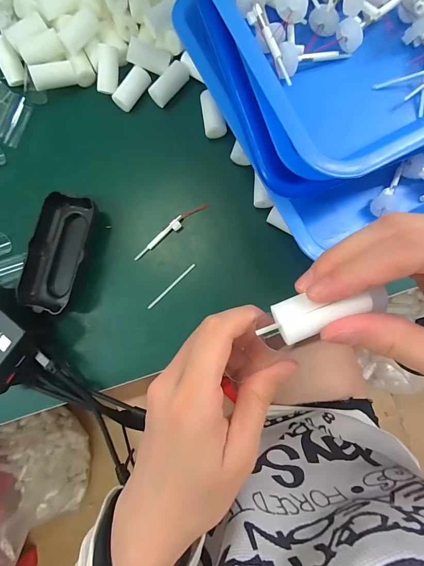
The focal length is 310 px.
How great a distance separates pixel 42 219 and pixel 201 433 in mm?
254

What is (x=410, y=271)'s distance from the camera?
0.113 meters

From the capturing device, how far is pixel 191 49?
0.261 m

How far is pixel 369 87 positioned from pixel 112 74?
0.239 meters

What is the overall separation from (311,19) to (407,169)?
139 millimetres

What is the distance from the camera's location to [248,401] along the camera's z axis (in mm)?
158

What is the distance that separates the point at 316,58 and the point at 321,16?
0.026m

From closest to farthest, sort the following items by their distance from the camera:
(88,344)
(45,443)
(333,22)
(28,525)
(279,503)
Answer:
(333,22) → (279,503) → (88,344) → (28,525) → (45,443)

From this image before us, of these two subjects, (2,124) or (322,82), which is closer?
(322,82)

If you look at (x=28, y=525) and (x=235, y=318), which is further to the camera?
(x=28, y=525)

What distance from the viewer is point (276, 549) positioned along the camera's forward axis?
0.707ft

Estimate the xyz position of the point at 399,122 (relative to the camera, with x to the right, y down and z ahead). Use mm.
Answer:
(140, -120, 228)

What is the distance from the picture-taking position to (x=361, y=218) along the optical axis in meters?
0.265

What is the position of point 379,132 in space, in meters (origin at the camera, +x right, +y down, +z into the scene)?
(0.125, -0.112, 0.227)

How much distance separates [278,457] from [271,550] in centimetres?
10.3

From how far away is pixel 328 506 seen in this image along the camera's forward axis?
254 mm

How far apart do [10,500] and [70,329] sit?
99.4 cm

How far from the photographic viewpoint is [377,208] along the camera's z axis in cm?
25.4

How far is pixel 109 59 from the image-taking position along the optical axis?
0.299 metres

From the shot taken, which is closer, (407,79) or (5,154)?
(407,79)

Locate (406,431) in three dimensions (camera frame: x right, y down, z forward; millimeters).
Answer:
(582, 443, 912)

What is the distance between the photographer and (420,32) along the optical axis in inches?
8.62

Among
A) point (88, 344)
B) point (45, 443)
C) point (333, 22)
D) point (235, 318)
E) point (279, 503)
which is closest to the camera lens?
point (235, 318)
